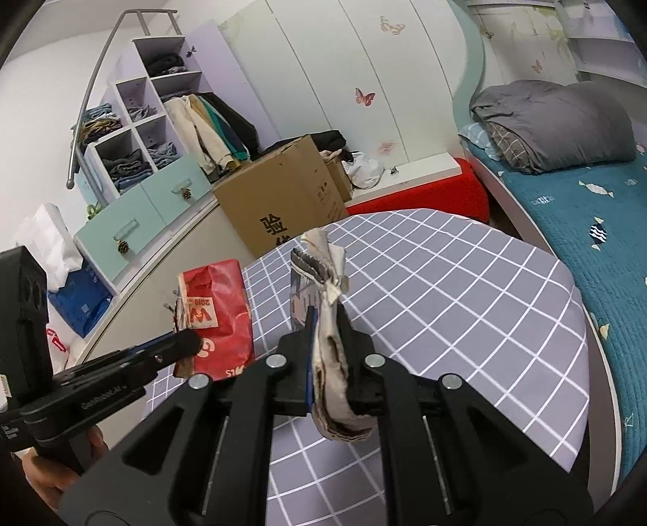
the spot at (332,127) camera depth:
1441 millimetres
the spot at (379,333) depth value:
230 millimetres
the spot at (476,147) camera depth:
1107 millimetres
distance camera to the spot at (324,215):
1054 millimetres
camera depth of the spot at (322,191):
1088 millimetres
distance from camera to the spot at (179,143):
1064 millimetres
